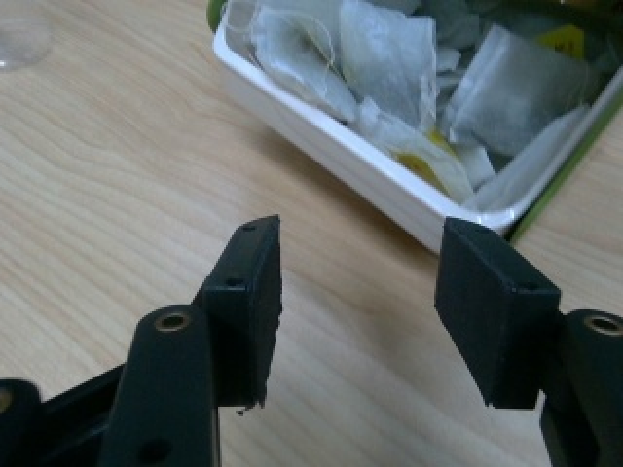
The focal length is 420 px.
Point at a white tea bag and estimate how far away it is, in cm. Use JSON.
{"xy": [526, 82], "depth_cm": 16.2}
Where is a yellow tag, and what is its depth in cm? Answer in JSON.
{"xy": [561, 39], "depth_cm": 16.3}
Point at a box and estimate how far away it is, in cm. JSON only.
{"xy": [396, 189], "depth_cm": 14.4}
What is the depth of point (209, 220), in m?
0.192
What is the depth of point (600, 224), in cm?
20.0
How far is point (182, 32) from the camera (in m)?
0.282
